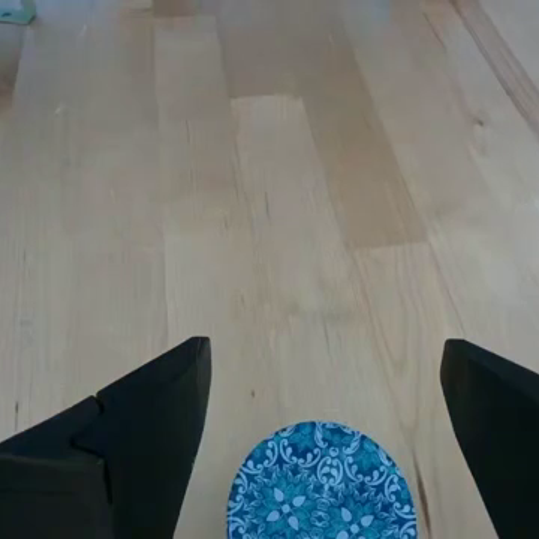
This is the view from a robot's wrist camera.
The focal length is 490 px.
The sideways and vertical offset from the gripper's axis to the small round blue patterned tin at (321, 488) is 0.004 m to the right and 0.068 m down.
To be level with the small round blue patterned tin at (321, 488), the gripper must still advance 0.032 m.
